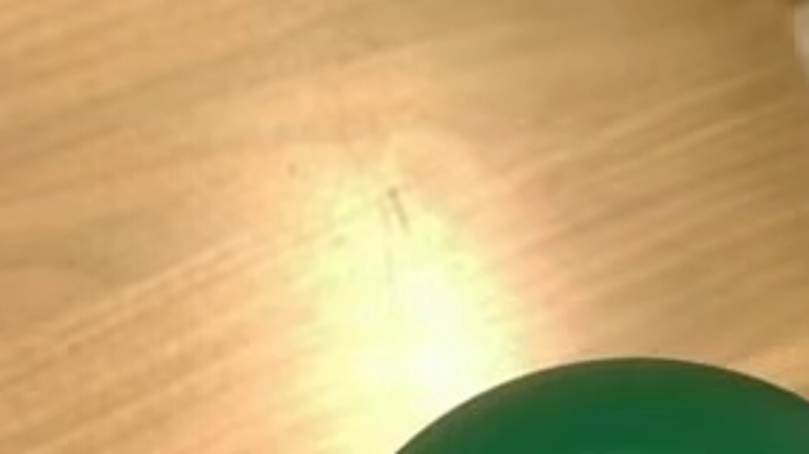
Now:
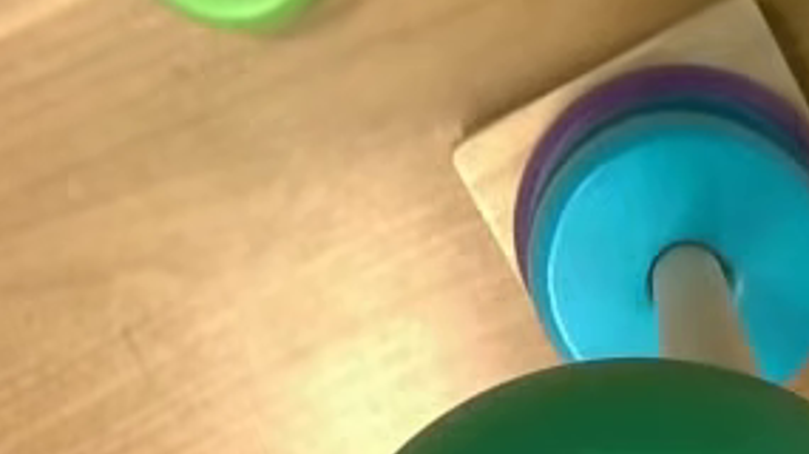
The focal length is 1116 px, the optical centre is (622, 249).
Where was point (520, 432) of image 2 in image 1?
on the gripper
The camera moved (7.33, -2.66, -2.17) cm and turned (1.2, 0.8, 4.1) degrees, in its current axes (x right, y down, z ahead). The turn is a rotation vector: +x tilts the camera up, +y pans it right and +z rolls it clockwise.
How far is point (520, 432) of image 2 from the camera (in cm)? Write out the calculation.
Same point in image 1: it moves with the camera, so can't triangulate
Depth by eye ≈ 8.9 cm
